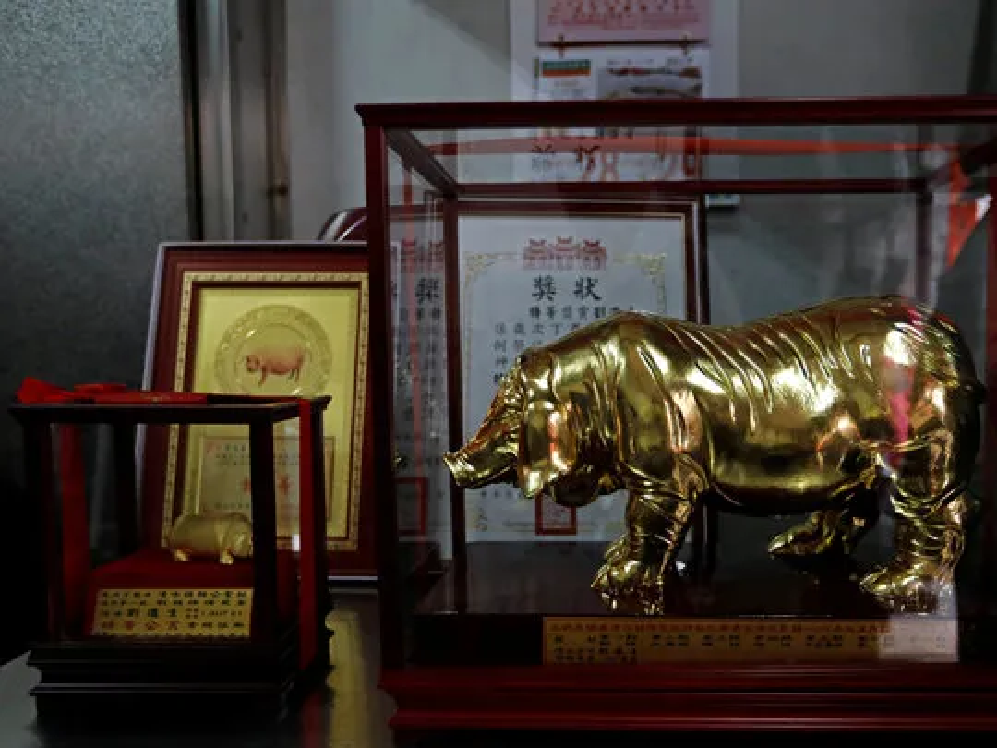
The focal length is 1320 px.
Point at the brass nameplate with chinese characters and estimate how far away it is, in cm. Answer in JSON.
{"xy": [744, 639], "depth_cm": 93.0}
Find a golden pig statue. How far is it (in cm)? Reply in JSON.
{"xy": [748, 436], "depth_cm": 95.7}
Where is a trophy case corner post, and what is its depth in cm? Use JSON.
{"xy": [383, 392], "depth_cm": 93.0}
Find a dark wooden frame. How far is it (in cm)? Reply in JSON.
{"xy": [733, 682], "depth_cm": 91.8}
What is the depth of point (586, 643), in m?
0.935
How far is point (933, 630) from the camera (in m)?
0.933
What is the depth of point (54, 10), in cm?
128.8
